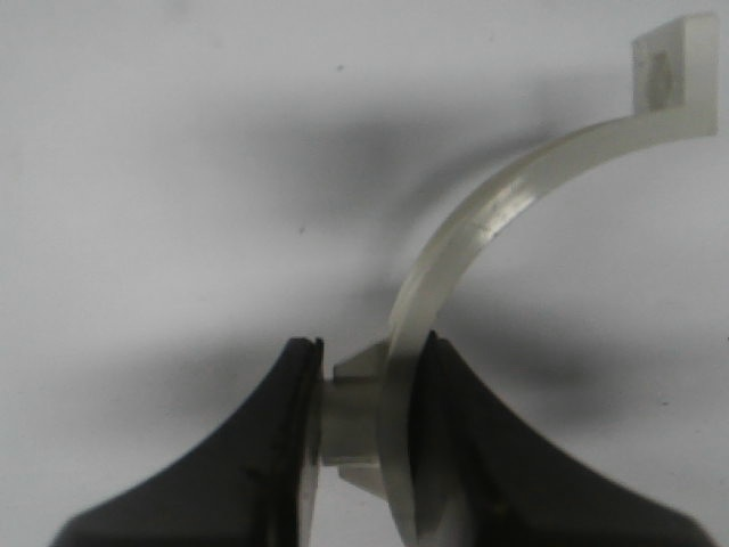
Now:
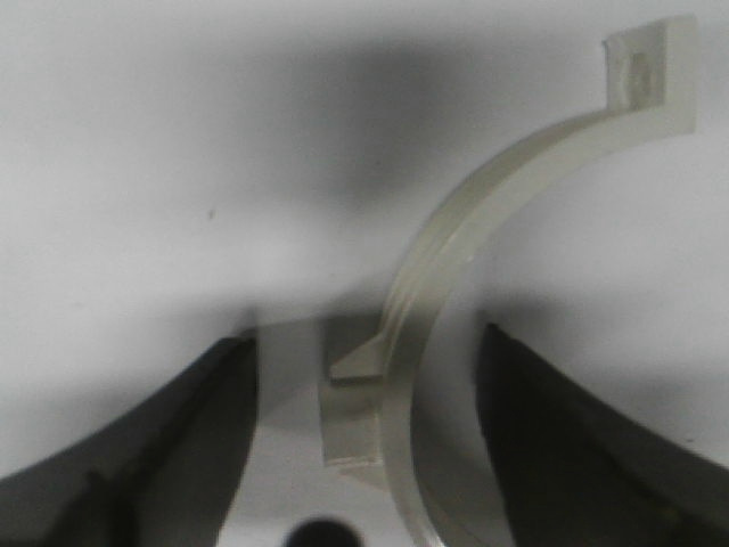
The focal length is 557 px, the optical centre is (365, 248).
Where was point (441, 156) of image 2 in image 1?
[459, 185]
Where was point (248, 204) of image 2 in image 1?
[321, 223]
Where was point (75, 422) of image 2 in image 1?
[194, 387]
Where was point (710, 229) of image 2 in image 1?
[661, 235]
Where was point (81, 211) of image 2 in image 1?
[204, 230]
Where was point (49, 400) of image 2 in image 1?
[175, 370]
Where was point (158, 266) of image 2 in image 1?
[257, 269]
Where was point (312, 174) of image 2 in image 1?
[367, 200]
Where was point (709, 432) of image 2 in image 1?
[673, 393]
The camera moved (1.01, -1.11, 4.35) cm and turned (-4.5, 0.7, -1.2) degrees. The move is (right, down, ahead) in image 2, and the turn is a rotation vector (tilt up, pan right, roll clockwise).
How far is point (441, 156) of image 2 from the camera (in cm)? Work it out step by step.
Same point in image 1: (459, 185)
Lens distortion: small
With the camera's turn undone = (459, 185) rotated by (4.5, -0.7, 1.2) degrees = (455, 142)
Parallax in x = 455 − 441 = 14 px
Pixels from centre = 455 − 365 = 90 px
Depth = (focal length × move right − pixels from centre × move ahead) ÷ parallax = (557 × 1.01 − 90 × 4.35) ÷ 14 = (562.57 − 391.5) ÷ 14 = 171.07 ÷ 14 = 12.2 cm
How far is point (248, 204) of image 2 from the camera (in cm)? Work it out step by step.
Same point in image 1: (321, 223)
Lens distortion: small
With the camera's turn undone = (321, 223) rotated by (4.5, -0.7, 1.2) degrees = (315, 178)
Parallax in x = 315 − 248 = 67 px
Pixels from centre = 315 − 365 = -50 px
Depth = (focal length × move right − pixels from centre × move ahead) ÷ parallax = (557 × 1.01 − (-50) × 4.35) ÷ 67 = (562.57 − (-217.5)) ÷ 67 = 780.07 ÷ 67 = 11.6 cm
